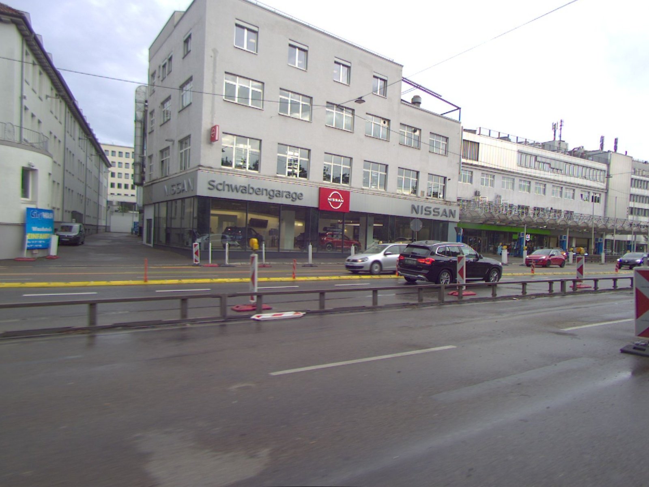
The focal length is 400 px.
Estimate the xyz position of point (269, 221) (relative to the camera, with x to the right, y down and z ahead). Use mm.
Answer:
(-6240, -2366, 44837)

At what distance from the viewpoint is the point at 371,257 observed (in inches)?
734

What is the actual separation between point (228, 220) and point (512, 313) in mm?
27761

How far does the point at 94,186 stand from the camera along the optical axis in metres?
61.8

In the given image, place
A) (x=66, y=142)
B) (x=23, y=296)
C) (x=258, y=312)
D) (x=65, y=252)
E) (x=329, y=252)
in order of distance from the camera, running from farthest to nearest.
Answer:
(x=66, y=142), (x=329, y=252), (x=65, y=252), (x=23, y=296), (x=258, y=312)

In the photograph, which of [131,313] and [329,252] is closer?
[131,313]

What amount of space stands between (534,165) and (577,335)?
67.6 meters

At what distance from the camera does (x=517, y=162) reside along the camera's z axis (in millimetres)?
64132

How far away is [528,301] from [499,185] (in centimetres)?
5588

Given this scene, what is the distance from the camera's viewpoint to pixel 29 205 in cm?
2135

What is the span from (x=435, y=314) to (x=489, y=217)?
45.7 meters

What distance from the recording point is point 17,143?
24626 mm

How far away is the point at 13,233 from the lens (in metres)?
20.5

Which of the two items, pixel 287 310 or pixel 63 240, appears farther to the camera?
pixel 63 240

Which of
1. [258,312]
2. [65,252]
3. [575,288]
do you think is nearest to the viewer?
[258,312]

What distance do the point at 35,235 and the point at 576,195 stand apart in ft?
261

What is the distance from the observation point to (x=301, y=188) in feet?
98.4

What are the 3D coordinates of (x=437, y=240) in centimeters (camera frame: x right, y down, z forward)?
(426, -10, 1521)

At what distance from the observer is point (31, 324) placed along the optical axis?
23.6 feet

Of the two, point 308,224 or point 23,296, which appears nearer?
point 23,296

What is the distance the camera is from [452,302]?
11.1m

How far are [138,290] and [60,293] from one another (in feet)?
5.96

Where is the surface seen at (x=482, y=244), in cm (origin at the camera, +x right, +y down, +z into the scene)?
(2384, 8, 6077)
